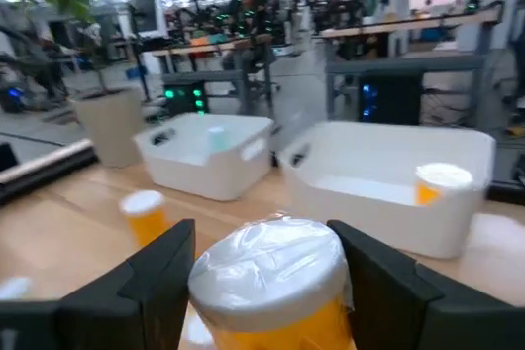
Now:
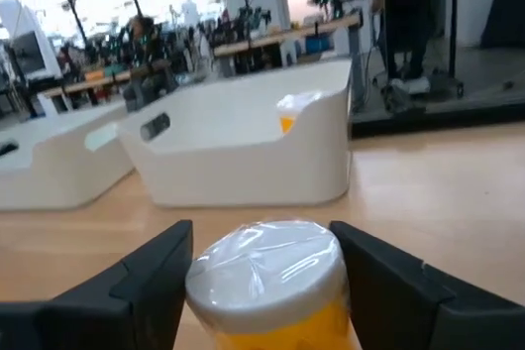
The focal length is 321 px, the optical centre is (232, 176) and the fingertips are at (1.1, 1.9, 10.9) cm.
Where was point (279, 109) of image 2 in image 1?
[421, 177]
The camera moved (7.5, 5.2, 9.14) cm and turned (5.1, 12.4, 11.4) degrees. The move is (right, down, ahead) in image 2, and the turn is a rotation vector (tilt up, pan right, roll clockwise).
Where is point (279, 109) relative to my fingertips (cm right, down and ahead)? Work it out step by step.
In image 1: (421, 177)
Lens distortion: small
Without the rotation = (421, 177) rotated by (-5.1, -12.4, -11.4) degrees = (337, 177)
Shift in y = 177 - 109 = 68 px
Pixels from centre = 177 - 176 = 1 px
Depth = (focal length * move down - pixels from centre * move ahead) / shift = (321 * 5.2 - 1 * 9.14) / 68 = (1669.2 - 9.14) / 68 = 1660.06 / 68 = 24.4 cm
Right of the camera = (x - centre x) * depth / focal length = (279 - 232) * 24.4 / 321 = 3.6 cm
Down from the camera = (y - centre y) * depth / focal length = (109 - 176) * 24.4 / 321 = -5.1 cm
From the fingertips = (right, down, depth) - fingertips = (3.6, -5.1, 24.4) - (1.1, 1.9, 10.9) = (2.5, -7.0, 13.5) cm
Would closing now pinch that exact spot? no
